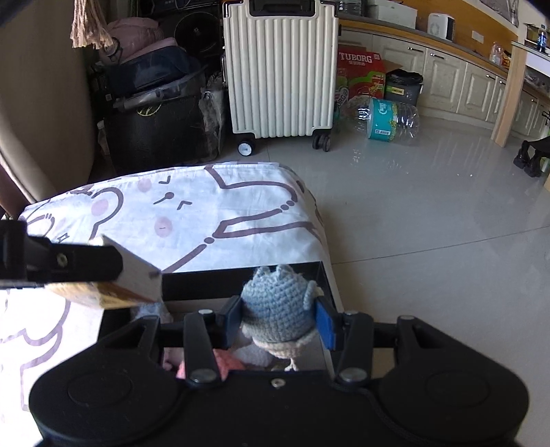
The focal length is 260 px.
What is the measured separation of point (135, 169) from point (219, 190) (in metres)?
0.53

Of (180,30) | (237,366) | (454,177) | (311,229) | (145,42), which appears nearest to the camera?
(237,366)

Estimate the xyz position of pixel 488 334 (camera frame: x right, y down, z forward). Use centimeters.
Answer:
(44.2, 20.3, 38.1)

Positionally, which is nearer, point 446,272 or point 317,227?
point 317,227

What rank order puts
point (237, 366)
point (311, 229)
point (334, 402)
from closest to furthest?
point (334, 402)
point (237, 366)
point (311, 229)

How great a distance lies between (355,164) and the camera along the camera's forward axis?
80.7 cm

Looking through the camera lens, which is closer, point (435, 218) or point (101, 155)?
point (435, 218)

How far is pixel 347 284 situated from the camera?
0.49m

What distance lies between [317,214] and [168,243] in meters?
0.28

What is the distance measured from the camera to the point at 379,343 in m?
0.09

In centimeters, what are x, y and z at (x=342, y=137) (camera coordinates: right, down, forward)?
(25.1, -40.6, 95.1)

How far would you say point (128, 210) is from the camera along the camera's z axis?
0.39m

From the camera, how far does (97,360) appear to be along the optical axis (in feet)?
0.17

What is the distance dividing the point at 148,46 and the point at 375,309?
101.5 centimetres

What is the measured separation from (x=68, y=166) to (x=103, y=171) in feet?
0.60

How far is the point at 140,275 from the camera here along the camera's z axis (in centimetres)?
10.1

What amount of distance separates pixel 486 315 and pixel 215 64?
139.8 cm

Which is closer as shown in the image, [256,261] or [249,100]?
[256,261]

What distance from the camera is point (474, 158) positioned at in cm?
92.2

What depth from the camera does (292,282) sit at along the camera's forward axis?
0.13 meters

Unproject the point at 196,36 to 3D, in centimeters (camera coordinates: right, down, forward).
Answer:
(-40.0, -96.7, 89.7)

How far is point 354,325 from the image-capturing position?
8.4cm

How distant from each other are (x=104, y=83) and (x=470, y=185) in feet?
5.06
